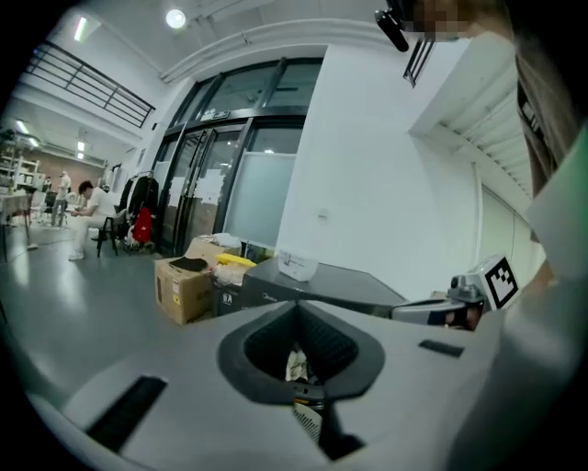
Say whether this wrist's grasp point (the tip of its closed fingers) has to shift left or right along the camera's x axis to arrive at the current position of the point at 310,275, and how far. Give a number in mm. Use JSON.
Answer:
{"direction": "right", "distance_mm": 52}

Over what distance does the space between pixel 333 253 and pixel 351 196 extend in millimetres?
548

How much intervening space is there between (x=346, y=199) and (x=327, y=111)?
1070 mm

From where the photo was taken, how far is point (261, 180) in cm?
171.0

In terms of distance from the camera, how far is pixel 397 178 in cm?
110.3

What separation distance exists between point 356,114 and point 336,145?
53.0 cm

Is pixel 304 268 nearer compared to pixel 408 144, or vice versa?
pixel 304 268

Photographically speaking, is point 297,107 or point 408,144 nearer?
point 408,144

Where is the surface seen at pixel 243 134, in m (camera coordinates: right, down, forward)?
(-0.739, -1.458, 1.698)

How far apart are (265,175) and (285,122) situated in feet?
2.898

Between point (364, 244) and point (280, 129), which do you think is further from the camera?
point (280, 129)

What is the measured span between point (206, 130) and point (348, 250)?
2.943 metres

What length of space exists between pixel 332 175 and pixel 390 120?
1035 mm

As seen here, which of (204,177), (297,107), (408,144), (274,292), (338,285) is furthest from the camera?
(204,177)

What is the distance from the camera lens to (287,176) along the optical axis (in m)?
1.639

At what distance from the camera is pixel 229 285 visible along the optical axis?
0.969 m

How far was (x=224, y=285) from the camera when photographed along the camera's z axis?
3.185 feet

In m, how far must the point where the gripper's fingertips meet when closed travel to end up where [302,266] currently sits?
0.335

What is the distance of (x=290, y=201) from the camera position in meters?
1.272

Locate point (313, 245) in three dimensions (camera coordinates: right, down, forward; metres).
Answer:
(0.182, 0.097, 1.241)

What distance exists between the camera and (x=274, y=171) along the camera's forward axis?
1679 millimetres

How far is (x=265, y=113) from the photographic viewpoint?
63.87 inches

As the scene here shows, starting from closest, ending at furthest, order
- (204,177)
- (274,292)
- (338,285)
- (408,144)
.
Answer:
(274,292), (338,285), (408,144), (204,177)

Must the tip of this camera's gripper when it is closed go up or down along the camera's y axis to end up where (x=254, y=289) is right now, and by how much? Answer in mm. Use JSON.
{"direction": "down", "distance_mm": 119}

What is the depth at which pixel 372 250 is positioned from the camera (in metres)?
1.142

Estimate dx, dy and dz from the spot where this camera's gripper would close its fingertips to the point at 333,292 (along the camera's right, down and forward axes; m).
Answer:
(0.117, 0.128, 0.290)

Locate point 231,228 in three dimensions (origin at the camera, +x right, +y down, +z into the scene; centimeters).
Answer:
(-84.6, -8.0, 177.4)
